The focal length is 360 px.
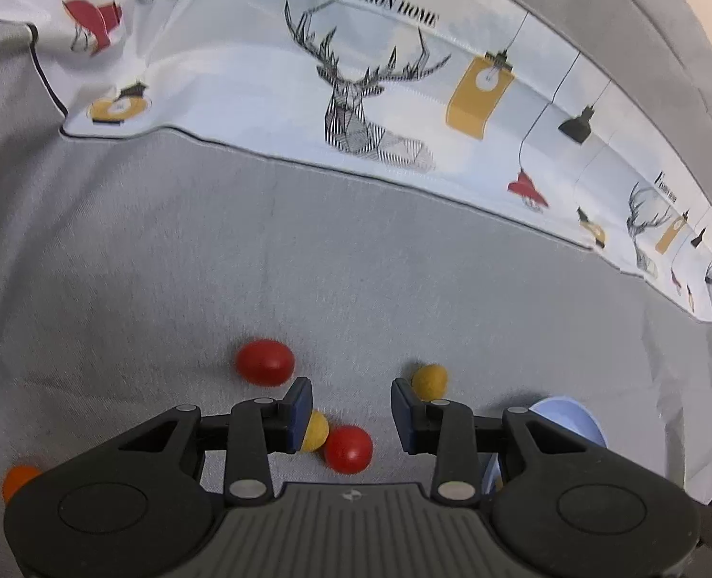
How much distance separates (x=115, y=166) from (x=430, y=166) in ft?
0.99

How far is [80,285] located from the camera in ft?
0.59

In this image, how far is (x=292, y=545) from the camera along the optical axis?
4.5 cm

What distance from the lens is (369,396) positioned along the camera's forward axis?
23.7 cm

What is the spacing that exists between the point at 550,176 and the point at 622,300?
0.728ft

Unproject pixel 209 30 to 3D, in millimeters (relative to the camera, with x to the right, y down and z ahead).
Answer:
(-153, -274, 278)

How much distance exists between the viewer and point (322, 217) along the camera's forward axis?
0.28 m

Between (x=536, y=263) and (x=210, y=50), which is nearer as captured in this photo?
(x=210, y=50)

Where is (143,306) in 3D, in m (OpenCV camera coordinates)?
(-0.133, 0.010, 0.194)

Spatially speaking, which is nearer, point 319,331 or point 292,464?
point 292,464

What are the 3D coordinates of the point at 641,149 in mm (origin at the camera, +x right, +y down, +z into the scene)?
(484, -243, 422)

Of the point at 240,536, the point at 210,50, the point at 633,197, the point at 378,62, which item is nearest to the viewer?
the point at 240,536

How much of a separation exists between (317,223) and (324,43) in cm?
22.6

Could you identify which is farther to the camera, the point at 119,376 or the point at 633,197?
the point at 633,197

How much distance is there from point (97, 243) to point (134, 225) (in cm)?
3.0

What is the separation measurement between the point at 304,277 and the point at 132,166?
0.529 ft

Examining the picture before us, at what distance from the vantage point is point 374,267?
0.28 metres

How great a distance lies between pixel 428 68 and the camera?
35.5cm

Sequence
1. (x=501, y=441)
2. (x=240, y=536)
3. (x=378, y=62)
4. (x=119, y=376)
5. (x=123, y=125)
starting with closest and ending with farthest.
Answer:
1. (x=240, y=536)
2. (x=501, y=441)
3. (x=119, y=376)
4. (x=123, y=125)
5. (x=378, y=62)

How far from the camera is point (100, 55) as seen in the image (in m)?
0.20

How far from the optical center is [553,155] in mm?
452

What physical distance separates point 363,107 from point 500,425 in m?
0.36

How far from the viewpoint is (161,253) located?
211 millimetres
